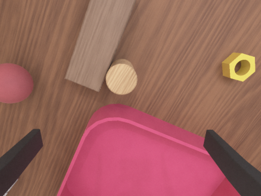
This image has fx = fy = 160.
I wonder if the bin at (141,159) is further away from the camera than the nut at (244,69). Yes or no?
yes

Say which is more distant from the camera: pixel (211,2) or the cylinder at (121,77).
It would be pixel (211,2).

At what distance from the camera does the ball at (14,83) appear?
The depth is 21.3 cm.

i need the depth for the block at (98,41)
20.1 cm or so.

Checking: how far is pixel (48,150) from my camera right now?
Estimated at 30.3 cm.

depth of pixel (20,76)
I'd estimate 21.9 cm.

